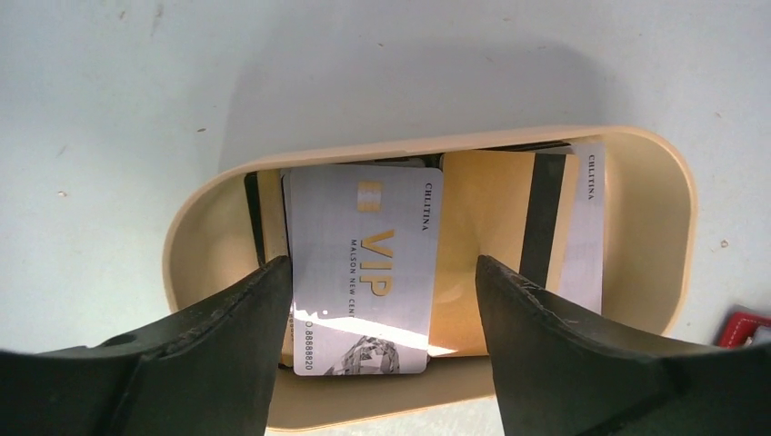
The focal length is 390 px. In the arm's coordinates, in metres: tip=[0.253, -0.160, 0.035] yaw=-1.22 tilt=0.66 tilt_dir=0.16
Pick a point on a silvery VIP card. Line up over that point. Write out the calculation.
Silvery VIP card: pixel (365, 208)
Where the gripper would land: (383, 266)
Error right in the picture ≈ -0.007 m
Error up in the picture ≈ 0.023 m
Picture right, in the arm's axes = (cos(yaw), sin(yaw)) = (cos(-1.22), sin(-1.22)) = (0.344, -0.939)
Picture up, in the arm's axes = (-sin(yaw), cos(yaw)) = (0.939, 0.344)
Move = error right * picture right + error up * picture up = -0.007 * (0.344, -0.939) + 0.023 * (0.939, 0.344) = (0.019, 0.014) m
New position = tip + move = (0.253, -0.160) + (0.019, 0.014) = (0.272, -0.146) m
Length of the move = sqrt(0.019^2 + 0.014^2) = 0.024 m
Lined up before moving (within 0.02 m)? 0.024 >= 0.02, so no
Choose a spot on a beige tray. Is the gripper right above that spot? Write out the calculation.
Beige tray: pixel (210, 258)
Where the gripper would land: (383, 266)
Error right in the picture ≈ -0.064 m
Error up in the picture ≈ 0.004 m
Picture right, in the arm's axes = (cos(yaw), sin(yaw)) = (cos(-1.22), sin(-1.22)) = (0.344, -0.939)
Picture up, in the arm's axes = (-sin(yaw), cos(yaw)) = (0.939, 0.344)
Move = error right * picture right + error up * picture up = -0.064 * (0.344, -0.939) + 0.004 * (0.939, 0.344) = (-0.018, 0.061) m
New position = tip + move = (0.253, -0.160) + (-0.018, 0.061) = (0.235, -0.099) m
Length of the move = sqrt((-0.018)^2 + 0.061^2) = 0.064 m
Lined up (within 0.02 m)? 0.064 >= 0.02, so no
